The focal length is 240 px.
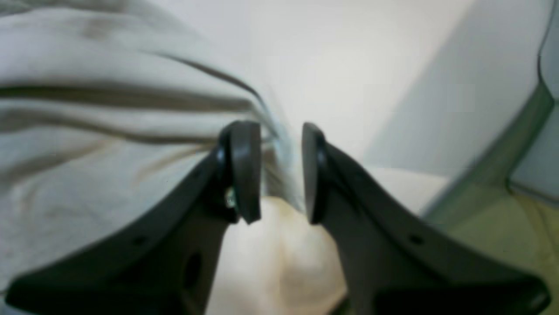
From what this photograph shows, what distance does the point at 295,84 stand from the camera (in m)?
0.174

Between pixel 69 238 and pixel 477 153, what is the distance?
13.61 inches

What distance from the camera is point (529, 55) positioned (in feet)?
0.715

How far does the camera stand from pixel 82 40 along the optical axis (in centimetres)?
13.6

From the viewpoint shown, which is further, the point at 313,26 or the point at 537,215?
the point at 537,215

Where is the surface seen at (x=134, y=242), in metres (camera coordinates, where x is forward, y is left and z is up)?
(0.057, 0.035, -0.020)

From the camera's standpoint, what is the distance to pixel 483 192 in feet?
0.809

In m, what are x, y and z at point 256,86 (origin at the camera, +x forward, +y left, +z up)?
(0.167, 0.017, 0.050)

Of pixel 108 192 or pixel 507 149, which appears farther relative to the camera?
pixel 507 149

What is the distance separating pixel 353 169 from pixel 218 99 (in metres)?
0.110

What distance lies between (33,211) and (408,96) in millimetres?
279

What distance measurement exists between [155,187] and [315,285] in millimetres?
178

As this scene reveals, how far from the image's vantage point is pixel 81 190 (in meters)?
0.144

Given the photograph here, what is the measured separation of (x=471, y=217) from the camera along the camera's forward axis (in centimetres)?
25.1

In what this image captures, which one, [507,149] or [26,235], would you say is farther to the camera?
[507,149]

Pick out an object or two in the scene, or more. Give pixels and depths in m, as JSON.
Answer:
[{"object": "t-shirt", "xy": [109, 131], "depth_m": 0.143}]

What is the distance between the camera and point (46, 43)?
0.427ft

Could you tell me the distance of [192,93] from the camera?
15.6 centimetres
